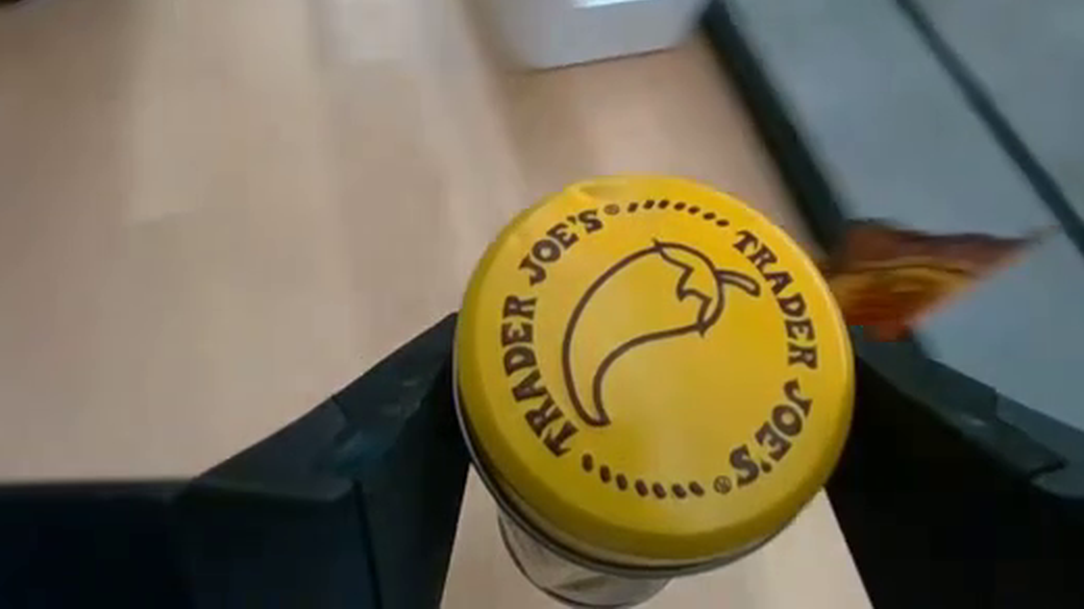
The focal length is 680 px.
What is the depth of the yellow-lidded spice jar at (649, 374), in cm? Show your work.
Real span ≈ 4.7 cm
Edges: (567, 186), (731, 562)
Span in pixels = √((731 − 567)² + (562 − 186)²) = 410 px
Depth = focal length × real span / span in pixels = 680 × 4.7 / 410 = 7.8 cm
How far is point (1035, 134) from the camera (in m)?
1.654
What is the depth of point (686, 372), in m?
0.076
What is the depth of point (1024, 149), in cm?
162.3
